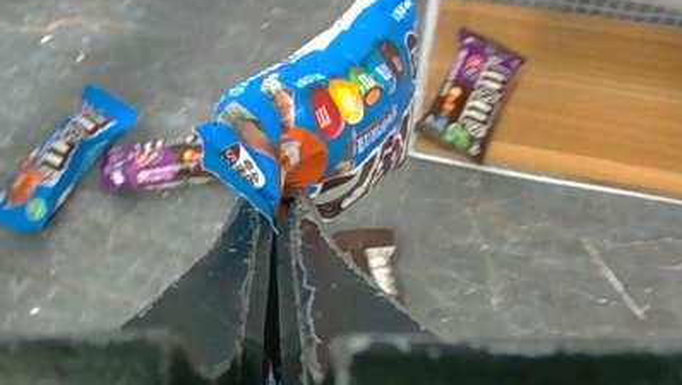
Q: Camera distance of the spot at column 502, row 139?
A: Close to 0.616 metres.
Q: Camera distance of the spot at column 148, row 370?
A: Close to 0.034 metres.
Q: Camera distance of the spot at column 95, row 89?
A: Close to 0.621 metres.
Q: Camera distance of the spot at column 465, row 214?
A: Close to 0.590 metres.
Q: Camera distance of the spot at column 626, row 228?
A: Close to 0.587 metres.
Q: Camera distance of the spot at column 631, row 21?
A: Close to 0.698 metres.
